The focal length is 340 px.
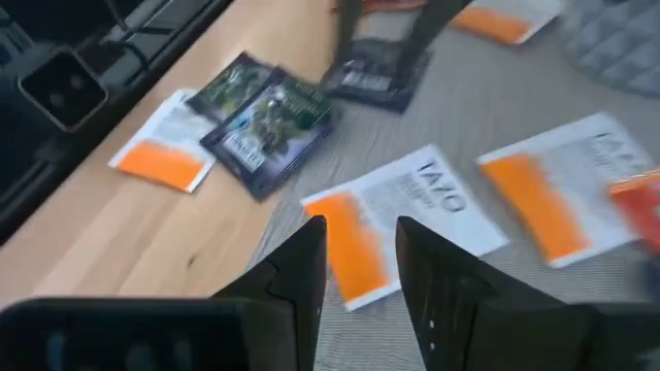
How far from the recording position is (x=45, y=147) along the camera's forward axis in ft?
0.753

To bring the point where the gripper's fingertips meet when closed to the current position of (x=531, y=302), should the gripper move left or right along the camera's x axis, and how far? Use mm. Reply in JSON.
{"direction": "right", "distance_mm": 26}

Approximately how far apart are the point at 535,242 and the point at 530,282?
0.020 m

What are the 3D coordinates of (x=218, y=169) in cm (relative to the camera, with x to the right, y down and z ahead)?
(-6.8, -0.9, 20.5)

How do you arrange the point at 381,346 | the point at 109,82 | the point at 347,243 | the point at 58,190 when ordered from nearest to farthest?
the point at 381,346
the point at 347,243
the point at 58,190
the point at 109,82

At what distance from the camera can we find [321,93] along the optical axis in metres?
0.222

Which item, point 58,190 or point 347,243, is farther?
point 58,190

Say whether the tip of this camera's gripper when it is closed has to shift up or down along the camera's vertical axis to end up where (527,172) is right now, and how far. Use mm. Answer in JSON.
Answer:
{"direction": "up", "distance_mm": 25}

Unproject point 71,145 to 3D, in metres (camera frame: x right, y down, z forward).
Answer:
(-0.176, -0.026, 0.227)

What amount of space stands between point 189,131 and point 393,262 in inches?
6.15

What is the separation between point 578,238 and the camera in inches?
5.96

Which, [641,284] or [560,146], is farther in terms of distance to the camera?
[560,146]

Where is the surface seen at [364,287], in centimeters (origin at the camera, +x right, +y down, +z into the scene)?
(1.6, 4.7, 15.2)

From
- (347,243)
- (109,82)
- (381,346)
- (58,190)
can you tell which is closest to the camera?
(381,346)

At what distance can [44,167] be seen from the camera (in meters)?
0.222

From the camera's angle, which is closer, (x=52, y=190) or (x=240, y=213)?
(x=240, y=213)

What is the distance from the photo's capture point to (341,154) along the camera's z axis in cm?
20.1

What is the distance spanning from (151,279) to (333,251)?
94 millimetres

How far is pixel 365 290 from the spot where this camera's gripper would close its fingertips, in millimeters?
51

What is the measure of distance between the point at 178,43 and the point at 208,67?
0.051 meters

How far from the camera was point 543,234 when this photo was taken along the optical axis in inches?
6.10

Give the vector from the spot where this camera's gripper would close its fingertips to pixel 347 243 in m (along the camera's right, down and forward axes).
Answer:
(-0.002, 0.011, 0.057)

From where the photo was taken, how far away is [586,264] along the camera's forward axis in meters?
0.145

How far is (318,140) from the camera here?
0.644ft

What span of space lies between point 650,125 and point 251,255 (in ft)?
0.747

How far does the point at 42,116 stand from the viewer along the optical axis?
20.9cm

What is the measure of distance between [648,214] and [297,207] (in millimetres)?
166
